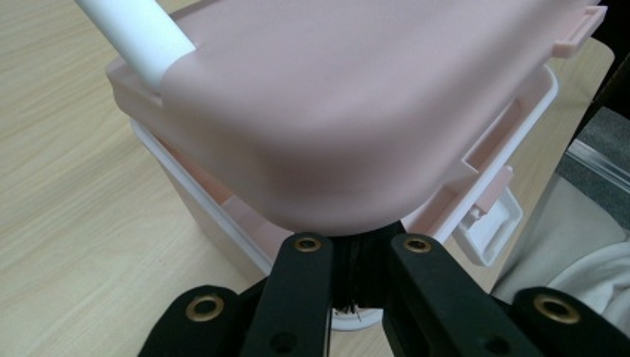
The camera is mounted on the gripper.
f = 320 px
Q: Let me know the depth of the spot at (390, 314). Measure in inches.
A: The range from the camera to the spot at (390, 314) is 3.0 inches.
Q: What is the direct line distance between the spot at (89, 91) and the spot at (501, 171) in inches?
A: As the crow flies, the spot at (89, 91) to the spot at (501, 171) is 14.6 inches.
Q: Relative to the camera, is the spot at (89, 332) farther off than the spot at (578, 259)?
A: No
